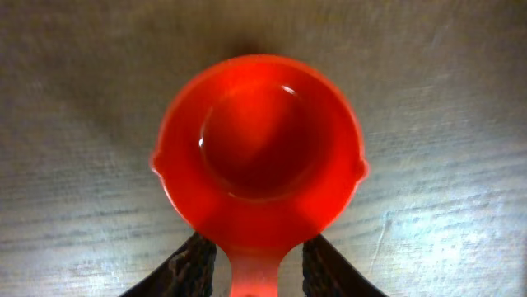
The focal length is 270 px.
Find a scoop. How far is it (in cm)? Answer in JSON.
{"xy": [260, 166], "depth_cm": 10.6}
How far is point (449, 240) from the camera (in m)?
0.12
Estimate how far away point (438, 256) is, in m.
0.12
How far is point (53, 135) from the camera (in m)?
0.10
